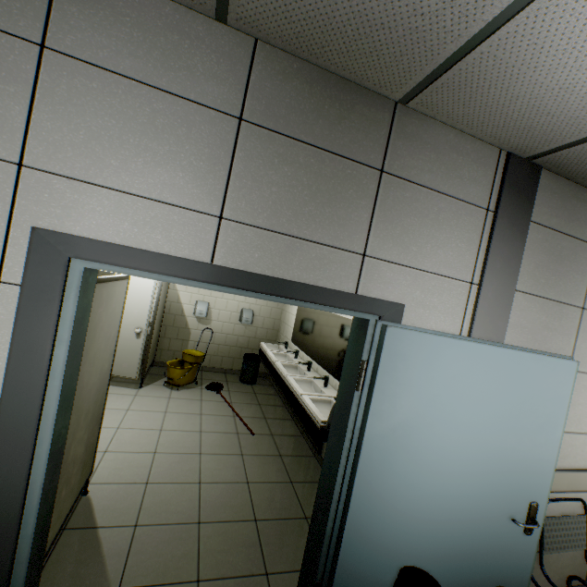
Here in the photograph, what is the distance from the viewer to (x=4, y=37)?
3.81 feet

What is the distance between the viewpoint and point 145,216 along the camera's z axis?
53.4 inches

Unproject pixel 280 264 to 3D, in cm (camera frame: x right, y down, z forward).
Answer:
(-7, -15, 156)

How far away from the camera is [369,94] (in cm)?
163

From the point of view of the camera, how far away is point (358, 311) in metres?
1.69

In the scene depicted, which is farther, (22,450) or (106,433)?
(106,433)

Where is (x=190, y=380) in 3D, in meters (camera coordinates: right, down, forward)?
(-1.86, 1.57, 5.36)

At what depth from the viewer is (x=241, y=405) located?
506cm

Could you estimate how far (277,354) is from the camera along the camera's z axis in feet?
16.9

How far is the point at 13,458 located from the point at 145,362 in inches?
154

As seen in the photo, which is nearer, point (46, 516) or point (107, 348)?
point (46, 516)

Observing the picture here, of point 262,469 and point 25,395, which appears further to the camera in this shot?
point 262,469

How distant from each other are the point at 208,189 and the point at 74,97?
632 millimetres

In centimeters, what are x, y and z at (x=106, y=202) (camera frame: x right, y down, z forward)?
(-83, -40, 131)

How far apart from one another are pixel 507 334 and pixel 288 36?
7.29ft

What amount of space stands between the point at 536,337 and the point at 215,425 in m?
3.87

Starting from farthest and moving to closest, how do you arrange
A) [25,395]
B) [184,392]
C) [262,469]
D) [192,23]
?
1. [184,392]
2. [262,469]
3. [192,23]
4. [25,395]

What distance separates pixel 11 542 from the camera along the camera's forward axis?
1288 millimetres

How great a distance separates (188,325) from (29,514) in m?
5.02

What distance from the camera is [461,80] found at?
1420 mm

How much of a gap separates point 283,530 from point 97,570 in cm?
142

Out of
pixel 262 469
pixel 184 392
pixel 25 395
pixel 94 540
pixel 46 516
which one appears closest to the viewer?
pixel 25 395

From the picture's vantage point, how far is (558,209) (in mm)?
2118
